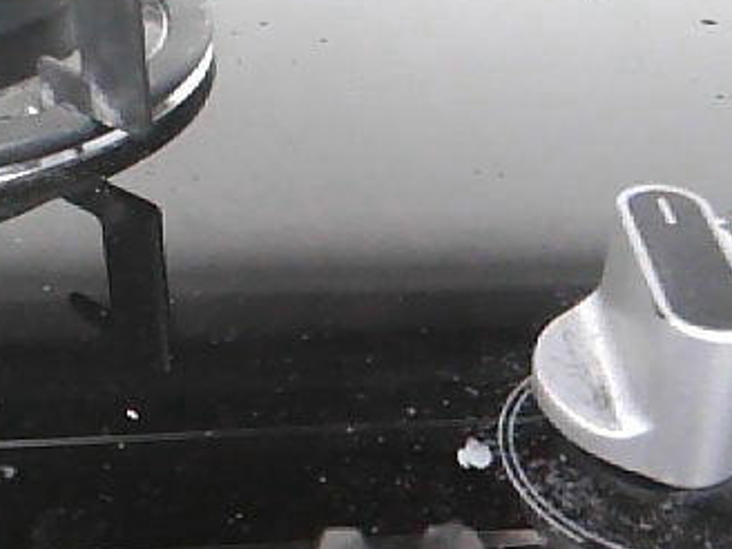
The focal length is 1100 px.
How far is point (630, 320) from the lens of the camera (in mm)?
168

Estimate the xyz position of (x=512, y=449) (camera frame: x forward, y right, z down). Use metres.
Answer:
(0.187, 0.025, 0.030)

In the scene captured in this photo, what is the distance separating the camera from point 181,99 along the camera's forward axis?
11.69 inches

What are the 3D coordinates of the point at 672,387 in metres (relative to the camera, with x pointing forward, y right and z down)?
(0.159, 0.045, 0.016)

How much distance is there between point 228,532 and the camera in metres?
0.171

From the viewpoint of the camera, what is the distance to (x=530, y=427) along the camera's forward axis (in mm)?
191

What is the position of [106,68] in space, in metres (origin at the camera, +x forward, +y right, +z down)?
(0.253, -0.059, -0.047)

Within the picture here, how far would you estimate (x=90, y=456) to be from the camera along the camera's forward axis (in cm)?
18.5

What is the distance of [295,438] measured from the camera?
18.9 centimetres

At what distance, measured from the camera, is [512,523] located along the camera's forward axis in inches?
6.79

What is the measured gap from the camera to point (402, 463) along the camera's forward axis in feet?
0.602

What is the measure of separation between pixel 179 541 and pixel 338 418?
3.7 centimetres

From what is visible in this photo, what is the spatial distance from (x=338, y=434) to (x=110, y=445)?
3.9 centimetres

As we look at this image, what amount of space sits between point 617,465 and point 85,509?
0.275ft

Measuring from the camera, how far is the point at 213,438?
18.9cm

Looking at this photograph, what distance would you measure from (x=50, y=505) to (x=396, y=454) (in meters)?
0.056
